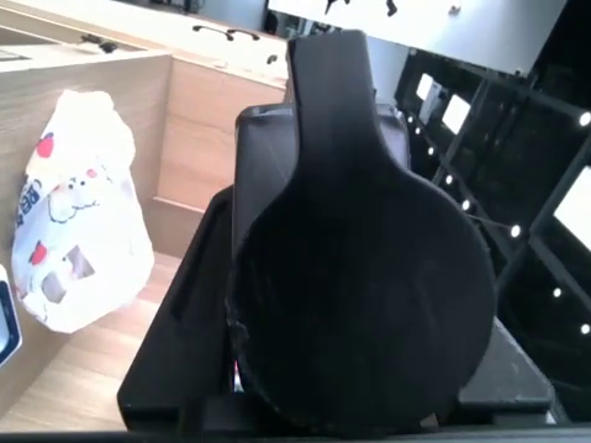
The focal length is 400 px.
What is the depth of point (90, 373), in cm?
63.5
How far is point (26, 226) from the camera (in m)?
0.463
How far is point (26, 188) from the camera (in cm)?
46.0
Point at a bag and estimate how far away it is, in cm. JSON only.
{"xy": [80, 252], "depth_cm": 49.7}
